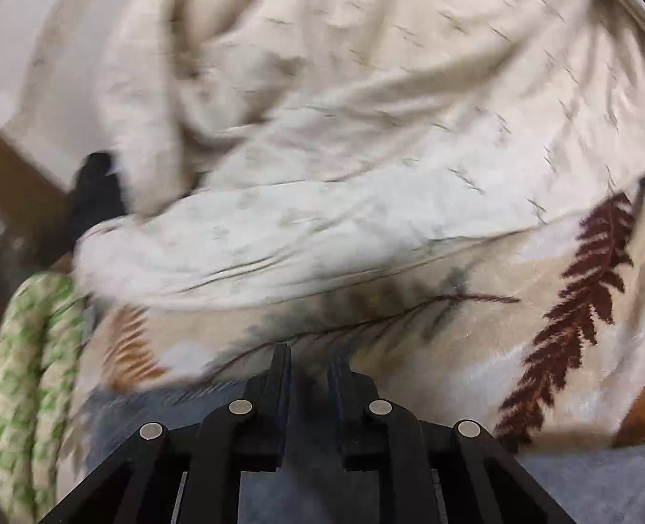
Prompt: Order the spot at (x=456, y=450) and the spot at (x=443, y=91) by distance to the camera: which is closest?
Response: The spot at (x=456, y=450), it seems.

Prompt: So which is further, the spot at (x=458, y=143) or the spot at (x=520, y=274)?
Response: I'd go with the spot at (x=458, y=143).

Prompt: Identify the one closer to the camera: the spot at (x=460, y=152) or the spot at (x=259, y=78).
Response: Should be the spot at (x=460, y=152).

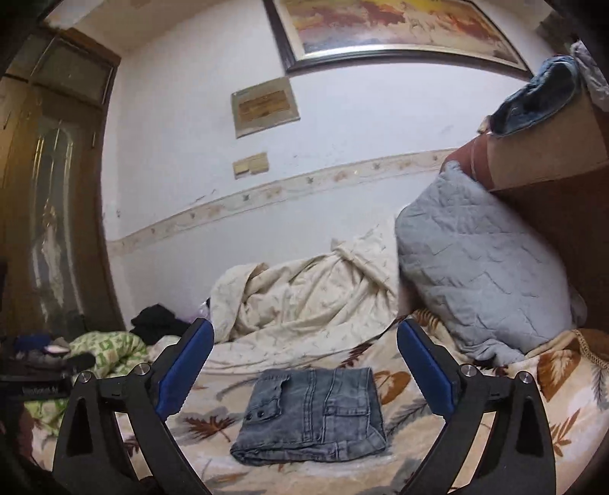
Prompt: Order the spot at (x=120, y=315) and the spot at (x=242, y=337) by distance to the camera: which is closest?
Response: The spot at (x=242, y=337), it seems.

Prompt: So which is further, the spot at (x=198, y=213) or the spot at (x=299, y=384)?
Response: I'd go with the spot at (x=198, y=213).

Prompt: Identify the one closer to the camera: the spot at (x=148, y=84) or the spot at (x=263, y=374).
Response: Should be the spot at (x=263, y=374).

